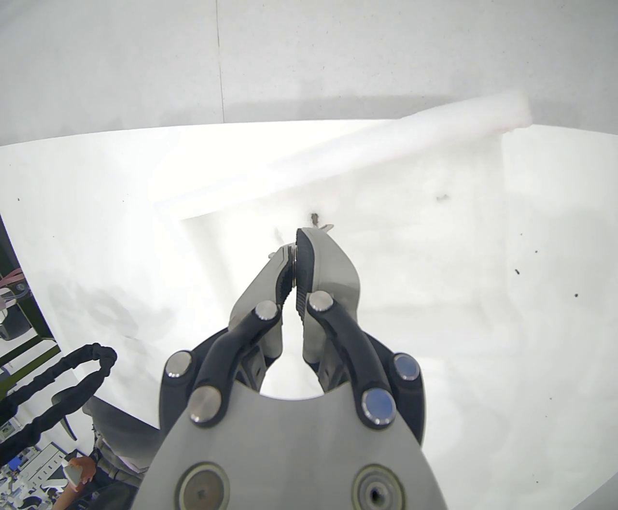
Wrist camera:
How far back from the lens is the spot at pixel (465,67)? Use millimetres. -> 551
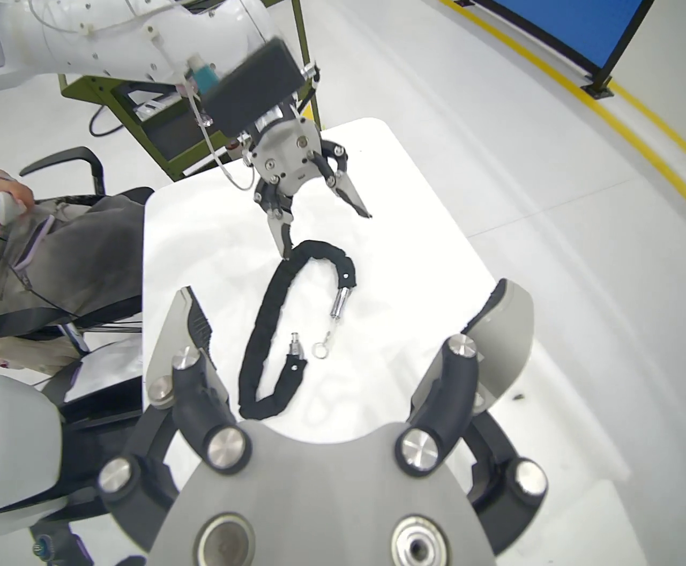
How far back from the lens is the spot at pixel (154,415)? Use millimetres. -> 75
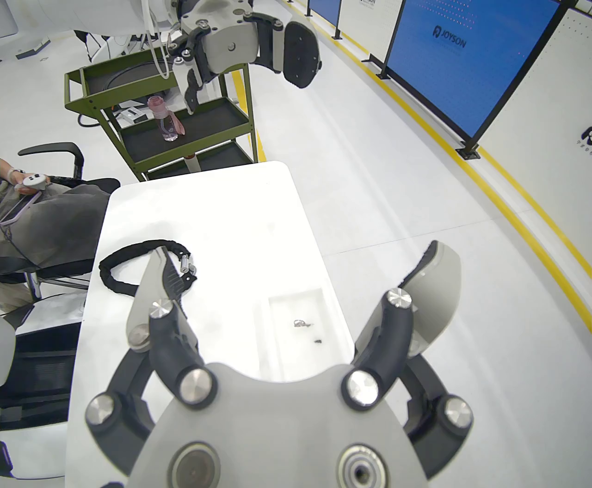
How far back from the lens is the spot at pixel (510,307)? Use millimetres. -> 1117
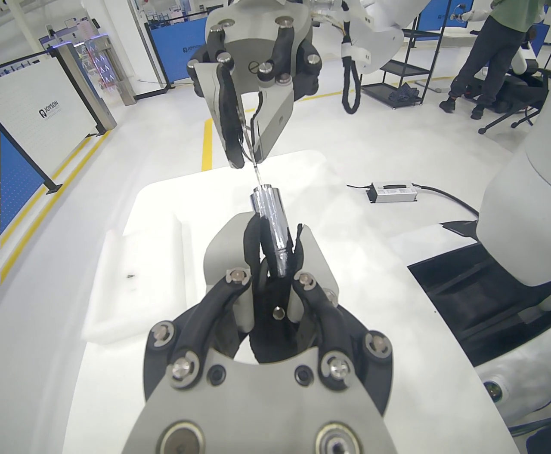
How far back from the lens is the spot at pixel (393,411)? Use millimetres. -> 242
